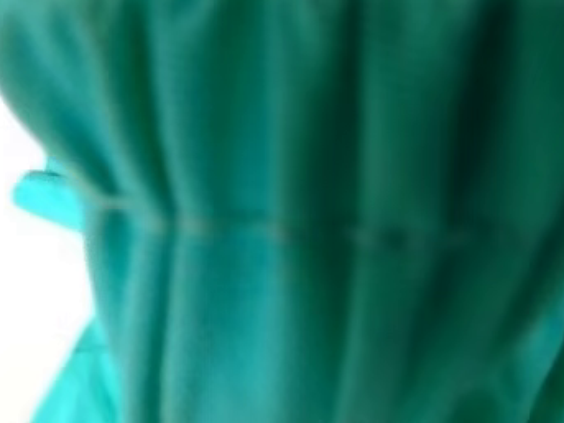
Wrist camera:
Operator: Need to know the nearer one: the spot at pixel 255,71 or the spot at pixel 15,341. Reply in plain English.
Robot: The spot at pixel 255,71 sits closer.
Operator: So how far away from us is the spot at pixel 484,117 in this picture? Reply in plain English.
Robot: It's 47mm away.
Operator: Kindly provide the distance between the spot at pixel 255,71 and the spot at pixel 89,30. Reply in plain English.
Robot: ~14mm
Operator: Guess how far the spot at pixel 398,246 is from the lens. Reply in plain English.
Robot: Maybe 51mm.
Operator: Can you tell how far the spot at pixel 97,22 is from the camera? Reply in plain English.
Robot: The camera is 50mm from the spot at pixel 97,22.
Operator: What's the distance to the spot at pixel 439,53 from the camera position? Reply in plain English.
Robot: That's 45mm.
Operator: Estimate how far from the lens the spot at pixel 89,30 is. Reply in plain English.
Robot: Its depth is about 51mm.
